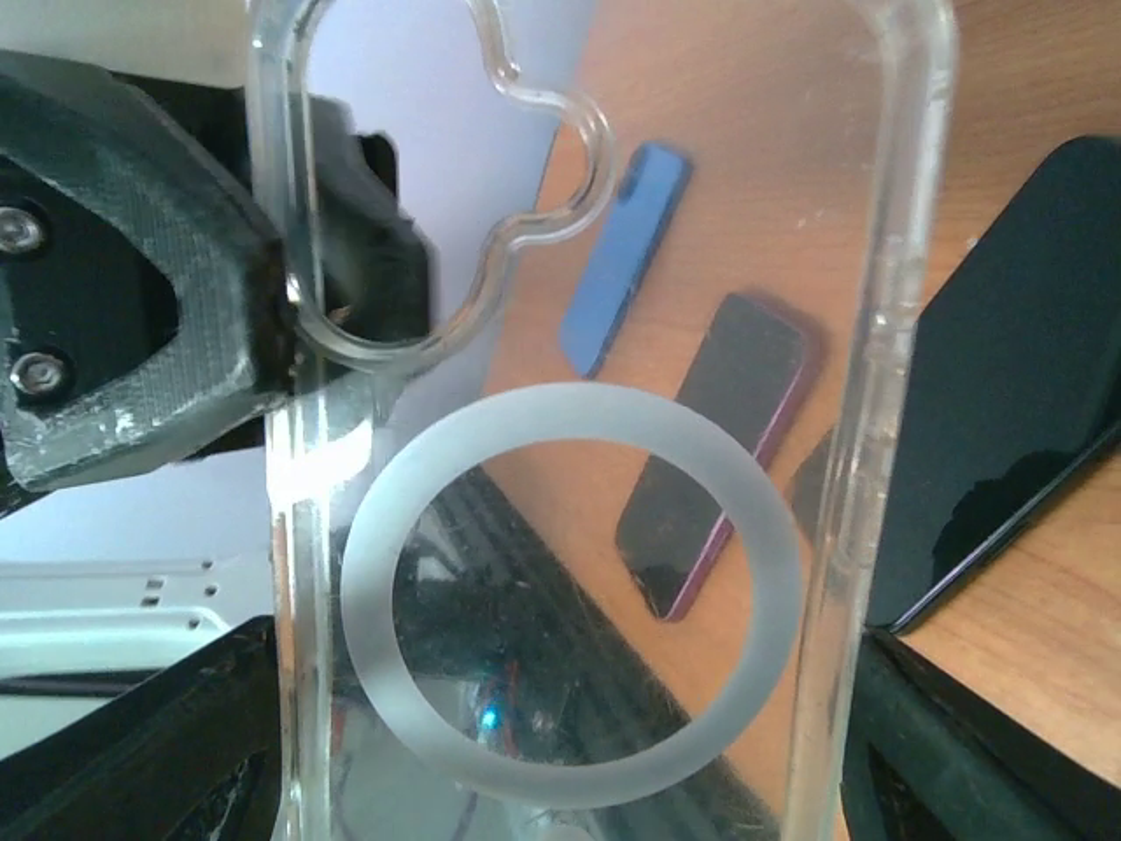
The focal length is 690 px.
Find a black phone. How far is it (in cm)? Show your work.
Position in the image: (1013, 386)
Edges: (986, 560), (1059, 150)
Apparent size = sqrt((1059 - 986)**2 + (560 - 150)**2) = 416 px
Physical size ~ 11.8 cm
Depth = focal length * physical size / apparent size = 690 * 11.8 / 416 = 19.6 cm
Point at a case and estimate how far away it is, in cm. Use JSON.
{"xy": [487, 687], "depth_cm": 8.4}
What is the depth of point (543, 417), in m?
0.08
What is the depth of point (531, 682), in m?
0.08
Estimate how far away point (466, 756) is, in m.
0.08
